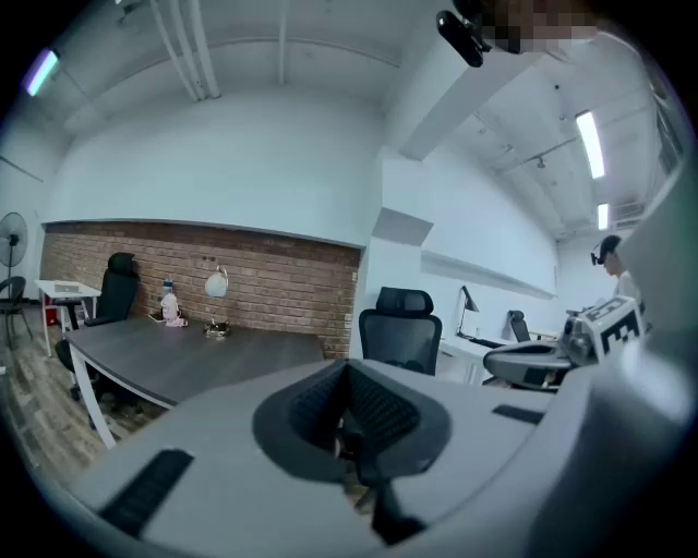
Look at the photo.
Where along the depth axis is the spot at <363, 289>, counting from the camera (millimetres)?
1069 millimetres
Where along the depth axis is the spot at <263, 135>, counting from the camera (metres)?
0.950 metres
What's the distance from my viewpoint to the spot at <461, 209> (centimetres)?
137.8 centimetres
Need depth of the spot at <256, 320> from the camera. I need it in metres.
1.034 metres
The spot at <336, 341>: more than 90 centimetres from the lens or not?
yes
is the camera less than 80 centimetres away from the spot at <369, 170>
no
